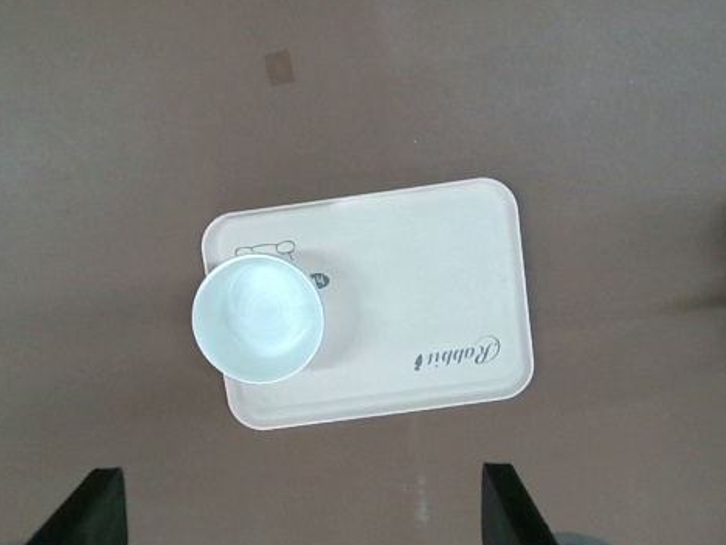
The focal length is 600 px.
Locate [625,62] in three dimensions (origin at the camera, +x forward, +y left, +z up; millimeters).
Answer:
(559, -245, 196)

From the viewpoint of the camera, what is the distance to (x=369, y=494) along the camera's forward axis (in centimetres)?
62.7

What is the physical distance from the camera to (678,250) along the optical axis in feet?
1.930

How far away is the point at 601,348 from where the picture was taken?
60.4 cm

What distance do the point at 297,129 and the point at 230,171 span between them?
2.99 inches

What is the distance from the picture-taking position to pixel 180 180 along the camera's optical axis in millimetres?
574

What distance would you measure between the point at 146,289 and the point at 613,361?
1.538 ft

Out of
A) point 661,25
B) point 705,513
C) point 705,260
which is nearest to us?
point 661,25

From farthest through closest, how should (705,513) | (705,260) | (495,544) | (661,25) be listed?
(705,513)
(705,260)
(661,25)
(495,544)

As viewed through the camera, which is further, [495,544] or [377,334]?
[377,334]

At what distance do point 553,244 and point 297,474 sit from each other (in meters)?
0.346

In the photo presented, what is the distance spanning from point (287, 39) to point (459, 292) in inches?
11.49

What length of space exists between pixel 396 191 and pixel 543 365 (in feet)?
0.744

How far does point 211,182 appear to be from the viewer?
575 millimetres

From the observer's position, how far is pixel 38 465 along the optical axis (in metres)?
0.621

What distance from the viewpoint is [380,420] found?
0.614 m

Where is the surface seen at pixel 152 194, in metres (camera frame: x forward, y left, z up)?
(0.576, 0.205, 0.076)

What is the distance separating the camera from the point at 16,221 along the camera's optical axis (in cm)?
58.0

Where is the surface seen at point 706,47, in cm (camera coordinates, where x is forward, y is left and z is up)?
(55.7, -31.9, 21.0)

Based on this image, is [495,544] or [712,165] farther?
[712,165]

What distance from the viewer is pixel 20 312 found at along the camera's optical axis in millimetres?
595

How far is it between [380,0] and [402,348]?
332mm

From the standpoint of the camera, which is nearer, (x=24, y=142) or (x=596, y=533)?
(x=24, y=142)
